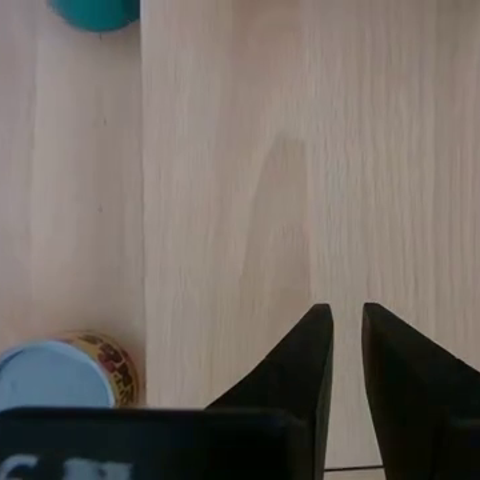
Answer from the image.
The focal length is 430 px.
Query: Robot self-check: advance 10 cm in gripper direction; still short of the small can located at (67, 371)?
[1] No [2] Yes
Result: [1]
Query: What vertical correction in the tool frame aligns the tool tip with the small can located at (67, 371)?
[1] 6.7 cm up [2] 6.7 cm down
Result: [2]
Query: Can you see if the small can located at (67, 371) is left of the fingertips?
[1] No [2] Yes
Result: [2]
